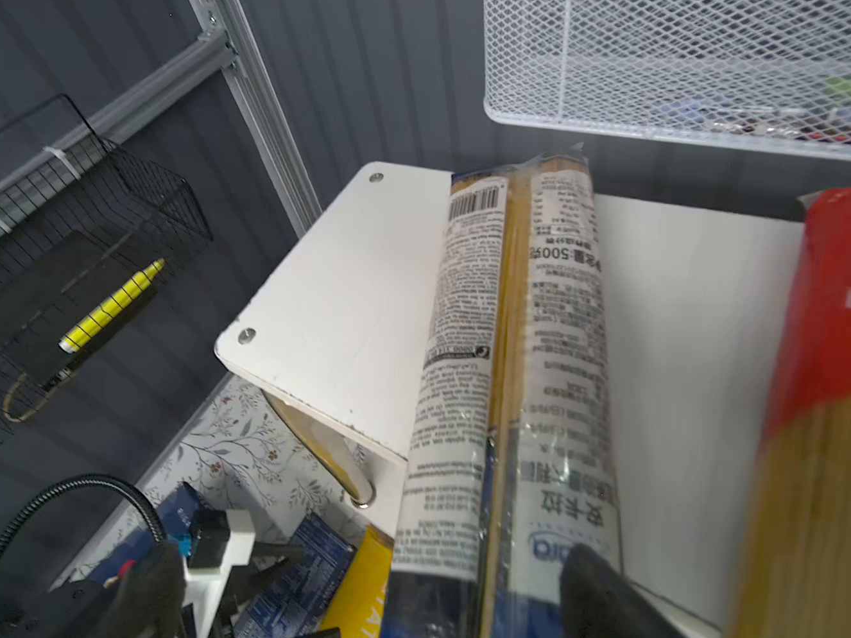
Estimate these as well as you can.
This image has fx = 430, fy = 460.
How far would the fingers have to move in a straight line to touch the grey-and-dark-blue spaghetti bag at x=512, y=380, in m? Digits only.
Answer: 0.112
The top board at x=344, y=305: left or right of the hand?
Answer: left
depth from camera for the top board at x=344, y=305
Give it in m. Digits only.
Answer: 0.274
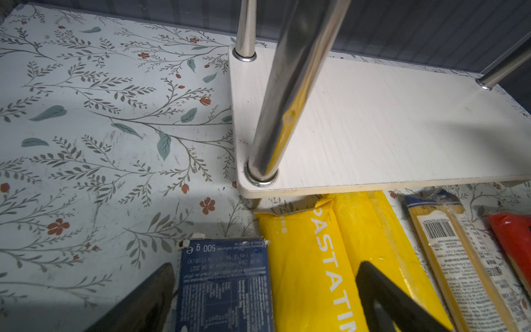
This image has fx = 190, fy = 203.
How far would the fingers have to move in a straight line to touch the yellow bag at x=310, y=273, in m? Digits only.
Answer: 0.088
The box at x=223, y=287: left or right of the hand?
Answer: left
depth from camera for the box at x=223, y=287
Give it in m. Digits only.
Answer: 0.141
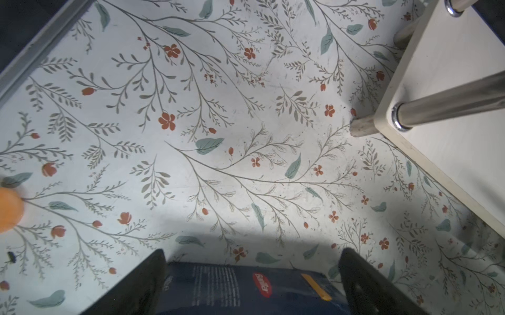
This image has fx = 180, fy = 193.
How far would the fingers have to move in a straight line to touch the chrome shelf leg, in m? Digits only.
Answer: 0.194
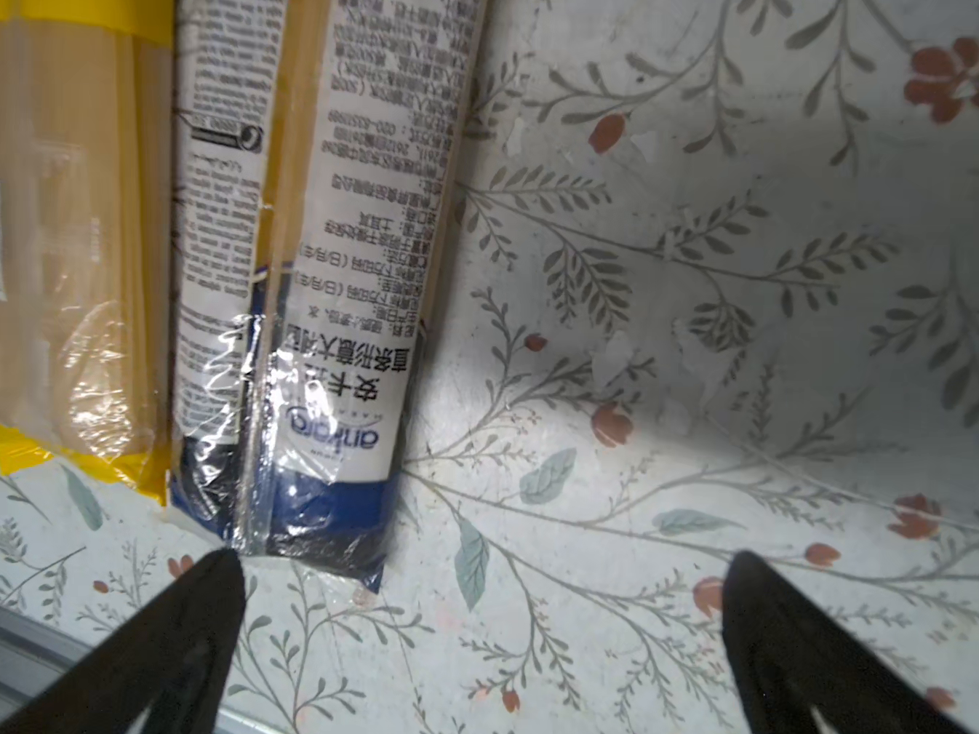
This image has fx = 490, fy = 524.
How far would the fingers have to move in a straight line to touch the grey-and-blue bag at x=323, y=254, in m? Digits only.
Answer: 0.089
